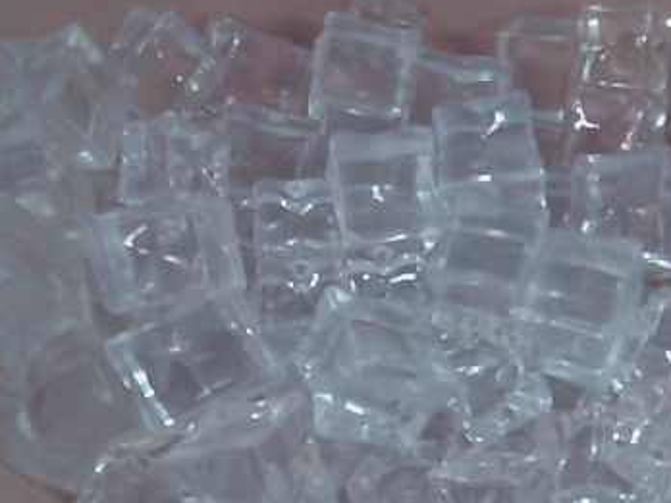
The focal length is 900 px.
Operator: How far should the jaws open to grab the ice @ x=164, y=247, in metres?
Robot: 0.030 metres
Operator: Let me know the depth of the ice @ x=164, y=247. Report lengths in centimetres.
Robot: 18.4 centimetres
